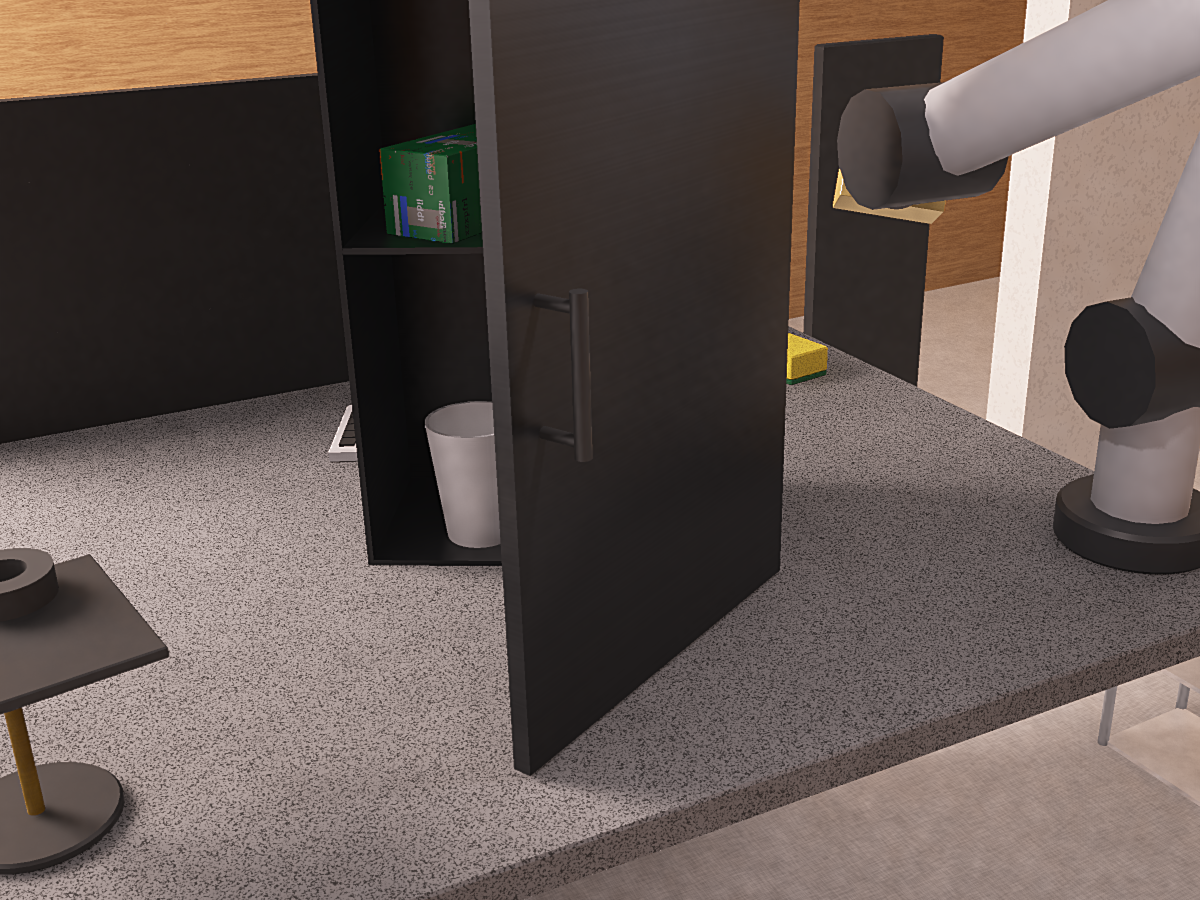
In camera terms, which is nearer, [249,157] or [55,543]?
[55,543]

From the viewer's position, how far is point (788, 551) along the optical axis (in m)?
1.167

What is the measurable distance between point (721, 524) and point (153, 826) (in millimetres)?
455

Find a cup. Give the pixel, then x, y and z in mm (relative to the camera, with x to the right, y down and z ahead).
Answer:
[466,471], at (-114, 18, 1137)

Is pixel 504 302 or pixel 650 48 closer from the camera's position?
pixel 504 302

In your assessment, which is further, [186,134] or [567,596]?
[186,134]

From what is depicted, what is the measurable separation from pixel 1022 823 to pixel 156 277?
148.0 centimetres

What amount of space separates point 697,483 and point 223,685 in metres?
0.383

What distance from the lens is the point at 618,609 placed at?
0.925 meters

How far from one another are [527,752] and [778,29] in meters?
0.525

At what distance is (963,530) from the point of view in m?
1.197

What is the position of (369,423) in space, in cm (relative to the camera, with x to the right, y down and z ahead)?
(-19.8, -2.3, 114.2)

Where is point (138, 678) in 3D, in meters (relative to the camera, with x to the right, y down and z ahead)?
(-0.348, 0.172, 1.003)

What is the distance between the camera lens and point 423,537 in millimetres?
1197

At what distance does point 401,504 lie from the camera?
1261 mm

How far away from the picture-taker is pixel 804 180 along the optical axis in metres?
4.200

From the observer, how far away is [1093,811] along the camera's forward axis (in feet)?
6.748

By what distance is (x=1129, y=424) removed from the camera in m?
1.075
